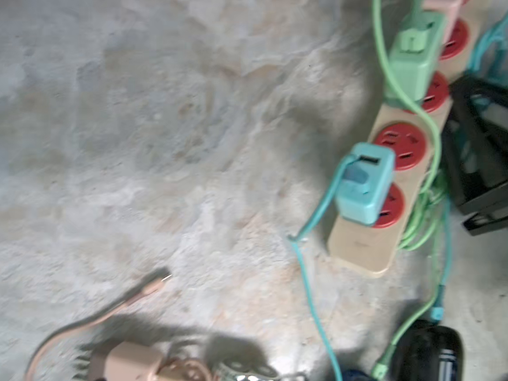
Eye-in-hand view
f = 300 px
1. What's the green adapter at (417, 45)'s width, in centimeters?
~3.2 cm
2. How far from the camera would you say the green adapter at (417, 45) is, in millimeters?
~203 mm
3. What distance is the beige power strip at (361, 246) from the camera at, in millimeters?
~225 mm
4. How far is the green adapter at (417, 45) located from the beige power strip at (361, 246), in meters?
~0.137 m
